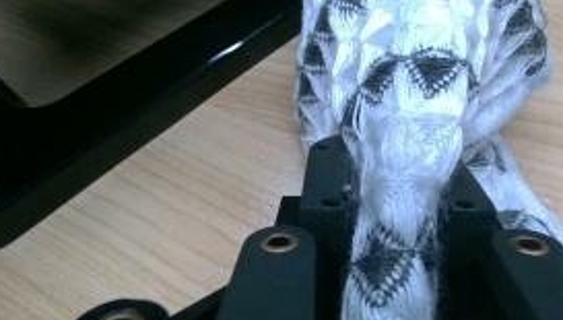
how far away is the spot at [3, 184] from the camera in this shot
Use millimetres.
146
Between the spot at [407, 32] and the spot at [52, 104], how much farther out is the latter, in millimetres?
81
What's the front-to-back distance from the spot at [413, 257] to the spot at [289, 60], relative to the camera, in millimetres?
109
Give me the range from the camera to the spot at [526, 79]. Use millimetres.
99
